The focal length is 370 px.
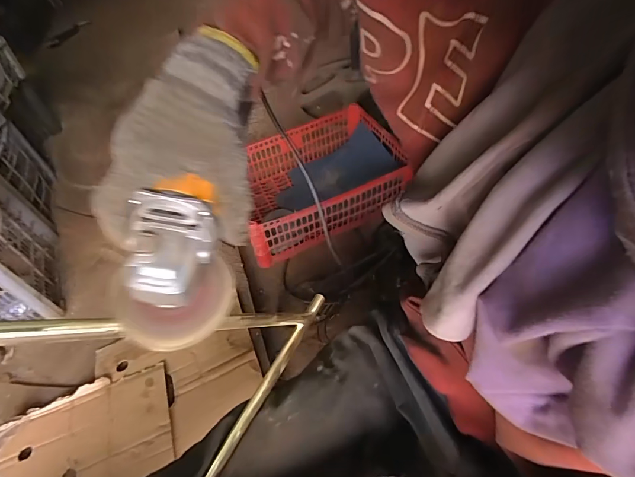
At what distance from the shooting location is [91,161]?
1199 mm

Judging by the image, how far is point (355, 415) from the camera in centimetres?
41.7

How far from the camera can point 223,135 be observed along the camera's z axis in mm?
284

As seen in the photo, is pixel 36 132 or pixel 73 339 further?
pixel 36 132

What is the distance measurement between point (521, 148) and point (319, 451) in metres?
0.354

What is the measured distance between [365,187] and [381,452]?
57.7cm

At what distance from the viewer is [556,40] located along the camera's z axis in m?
0.206

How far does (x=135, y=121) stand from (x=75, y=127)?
4.292ft

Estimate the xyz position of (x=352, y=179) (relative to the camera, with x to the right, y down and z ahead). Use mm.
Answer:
(94, -162, 1031)

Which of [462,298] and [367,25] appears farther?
[367,25]

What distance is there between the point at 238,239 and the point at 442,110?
0.202 metres

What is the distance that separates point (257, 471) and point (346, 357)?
0.157m

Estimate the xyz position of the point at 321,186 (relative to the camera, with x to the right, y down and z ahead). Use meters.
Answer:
(0.010, -0.145, 1.046)

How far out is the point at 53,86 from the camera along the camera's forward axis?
1389 mm

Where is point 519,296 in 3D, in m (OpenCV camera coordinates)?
(0.100, 0.029, 0.190)

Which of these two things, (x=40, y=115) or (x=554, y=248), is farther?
(x=40, y=115)

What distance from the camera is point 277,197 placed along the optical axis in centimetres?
104.6

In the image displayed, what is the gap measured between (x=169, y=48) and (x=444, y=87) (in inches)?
65.57

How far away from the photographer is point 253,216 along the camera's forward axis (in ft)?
3.276

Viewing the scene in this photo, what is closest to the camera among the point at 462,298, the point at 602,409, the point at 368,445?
the point at 602,409

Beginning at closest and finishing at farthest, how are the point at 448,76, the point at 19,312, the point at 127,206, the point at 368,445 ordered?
the point at 127,206 → the point at 448,76 → the point at 368,445 → the point at 19,312

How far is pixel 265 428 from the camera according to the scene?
0.412 meters

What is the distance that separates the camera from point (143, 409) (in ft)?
2.276
